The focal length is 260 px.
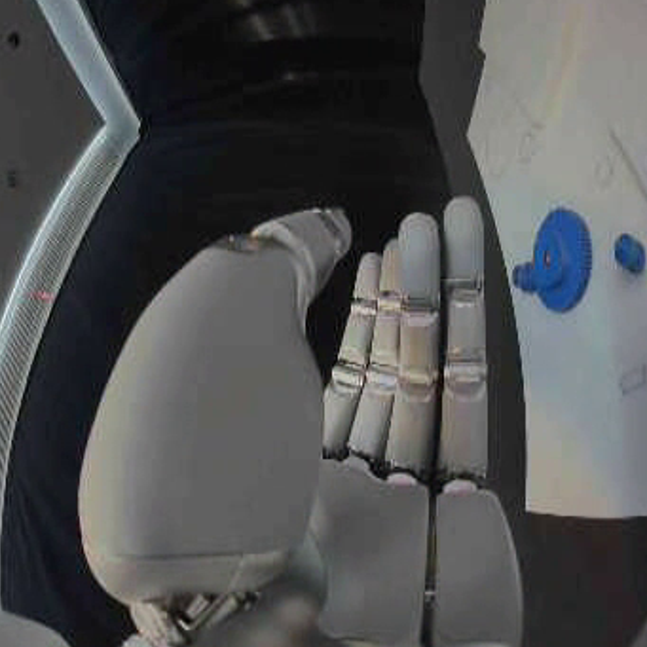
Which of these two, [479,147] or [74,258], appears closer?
[479,147]

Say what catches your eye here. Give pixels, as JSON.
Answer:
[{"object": "blue gear", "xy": [560, 251]}]

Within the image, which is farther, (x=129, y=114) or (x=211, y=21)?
(x=129, y=114)

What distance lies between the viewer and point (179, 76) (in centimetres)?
91.7

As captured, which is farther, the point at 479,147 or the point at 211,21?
the point at 211,21

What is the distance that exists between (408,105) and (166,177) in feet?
3.462

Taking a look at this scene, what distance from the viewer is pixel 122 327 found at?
75.0 centimetres

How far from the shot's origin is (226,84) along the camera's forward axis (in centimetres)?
96.6

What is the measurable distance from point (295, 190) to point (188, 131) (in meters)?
0.710

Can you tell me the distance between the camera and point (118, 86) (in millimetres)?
856

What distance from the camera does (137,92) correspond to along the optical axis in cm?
94.1

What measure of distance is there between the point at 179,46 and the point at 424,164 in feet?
3.723

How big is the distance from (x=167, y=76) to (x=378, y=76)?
40.05 inches

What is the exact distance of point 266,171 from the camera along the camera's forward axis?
33.32 inches

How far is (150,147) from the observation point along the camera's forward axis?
104.8 cm

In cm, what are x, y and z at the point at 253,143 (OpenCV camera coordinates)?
(-26.7, -57.2, 90.4)

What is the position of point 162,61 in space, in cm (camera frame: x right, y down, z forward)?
(-74.8, -101.5, 83.8)

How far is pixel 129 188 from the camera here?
0.974 metres
